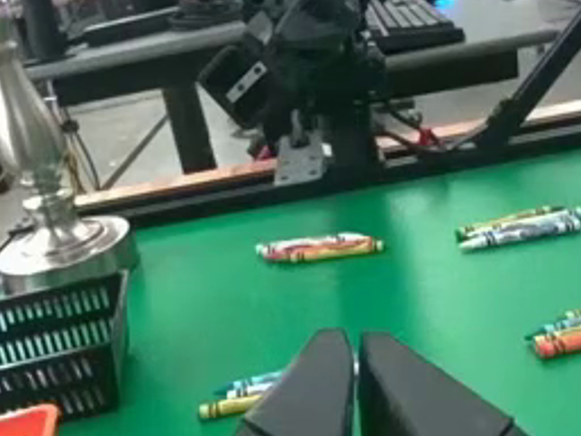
Could you estimate how far pixel (219,37) is from the camera? (in cm) Tell me briefly. Answer: Pixel (219,37) has a depth from the camera of 107.0 cm.
Estimate the distance between the camera and pixel (307,405). (in cm) Tell me briefly. Answer: Pixel (307,405) sits 7.8 cm from the camera.
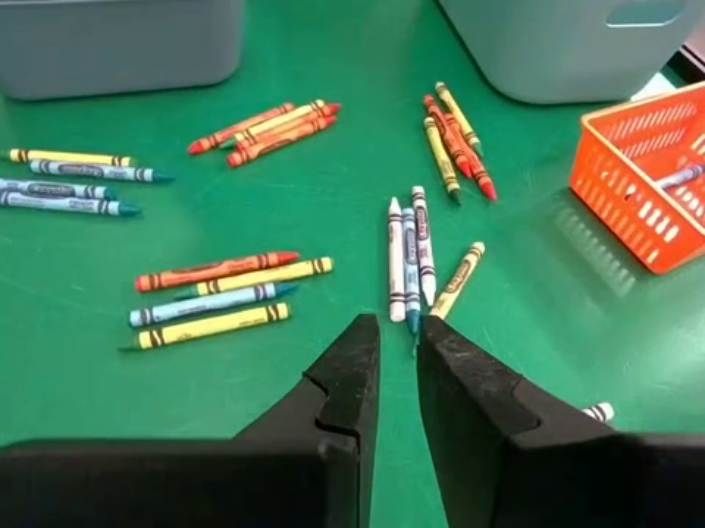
Could you estimate how far pixel (132,210) is from the camera? (in cm) Tell me briefly. Answer: Pixel (132,210) has a depth from the camera of 30.1 cm.
Estimate the distance between the camera and pixel (341,286). (in cm) Tell me briefly. Answer: Pixel (341,286) sits 28.5 cm from the camera.
